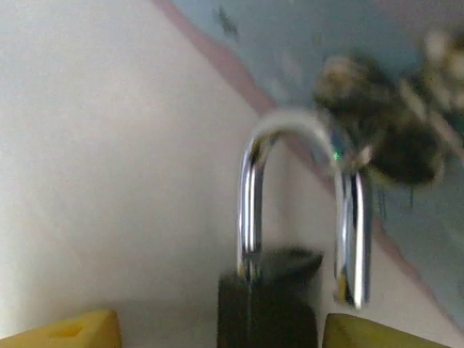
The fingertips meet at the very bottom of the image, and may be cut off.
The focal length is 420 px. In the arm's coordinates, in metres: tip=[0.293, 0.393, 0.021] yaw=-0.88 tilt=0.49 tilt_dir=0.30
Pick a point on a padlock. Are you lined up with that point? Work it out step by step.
Padlock: at (272, 336)
Going straight down, the gripper lands at: (223, 332)
Error right in the picture: about 0.008 m
Error up in the picture: about 0.003 m
Picture right, in the arm's axes = (cos(yaw), sin(yaw)) = (cos(-0.88), sin(-0.88)) = (0.637, -0.771)
Picture up, in the arm's axes = (-sin(yaw), cos(yaw)) = (0.771, 0.637)
Move = error right * picture right + error up * picture up = 0.008 * (0.637, -0.771) + 0.003 * (0.771, 0.637) = (0.007, -0.004) m
Goal = tip + move = (0.293, 0.393) + (0.007, -0.004) = (0.300, 0.389) m
Distance to move = sqrt(0.007^2 + (-0.004)^2) = 0.008 m
Lined up (within 0.02 m)? 0.008 < 0.02, so yes
